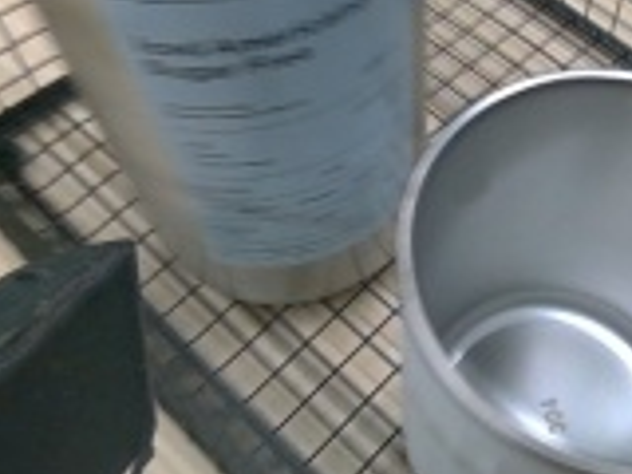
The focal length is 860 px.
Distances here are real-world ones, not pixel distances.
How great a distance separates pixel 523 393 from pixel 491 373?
10 millimetres

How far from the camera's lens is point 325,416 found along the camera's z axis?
0.823ft

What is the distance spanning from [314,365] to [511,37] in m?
0.151

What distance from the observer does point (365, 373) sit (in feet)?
0.839

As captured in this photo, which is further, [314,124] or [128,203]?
[128,203]

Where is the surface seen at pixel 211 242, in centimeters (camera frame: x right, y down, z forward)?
(-2.6, 0.1, 23.2)

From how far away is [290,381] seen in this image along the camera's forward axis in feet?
0.847

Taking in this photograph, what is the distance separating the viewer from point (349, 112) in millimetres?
191

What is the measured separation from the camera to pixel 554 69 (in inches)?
12.32

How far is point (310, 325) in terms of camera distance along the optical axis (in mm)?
265

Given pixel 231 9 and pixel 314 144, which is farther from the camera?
pixel 314 144

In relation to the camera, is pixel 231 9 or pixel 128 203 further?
pixel 128 203

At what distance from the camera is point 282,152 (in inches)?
7.62

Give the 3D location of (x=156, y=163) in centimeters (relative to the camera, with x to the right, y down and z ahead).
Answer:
(-3.5, -1.7, 20.7)

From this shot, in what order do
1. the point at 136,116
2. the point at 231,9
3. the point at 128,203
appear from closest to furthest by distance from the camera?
the point at 231,9
the point at 136,116
the point at 128,203

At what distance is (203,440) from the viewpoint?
0.833ft

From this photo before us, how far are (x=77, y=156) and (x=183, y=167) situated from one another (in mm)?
119

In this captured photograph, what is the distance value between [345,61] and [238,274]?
85mm

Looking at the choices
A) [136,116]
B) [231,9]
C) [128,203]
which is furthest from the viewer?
[128,203]

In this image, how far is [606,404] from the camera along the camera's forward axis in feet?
0.729

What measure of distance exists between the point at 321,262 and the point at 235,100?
2.93 inches

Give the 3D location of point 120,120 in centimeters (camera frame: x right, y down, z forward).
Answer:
(-4.1, -2.5, 19.6)

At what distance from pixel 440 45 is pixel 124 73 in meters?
0.175
